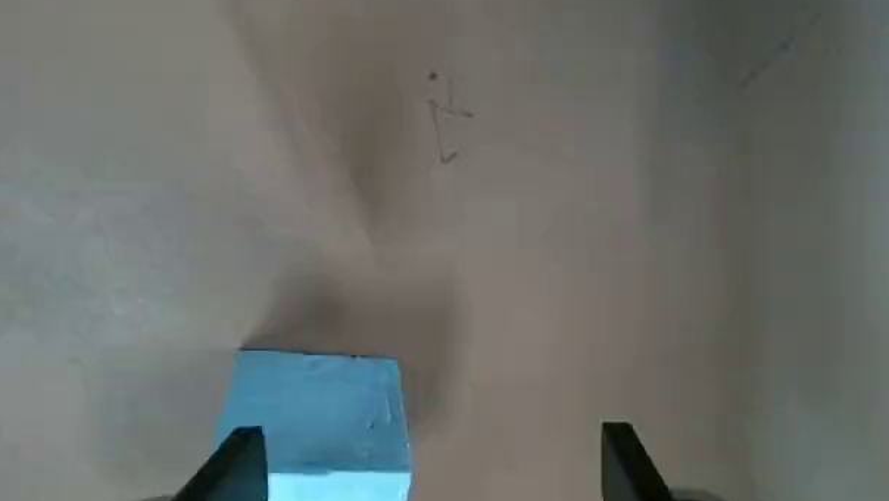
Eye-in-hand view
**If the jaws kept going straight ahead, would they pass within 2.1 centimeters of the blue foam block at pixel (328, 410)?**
no

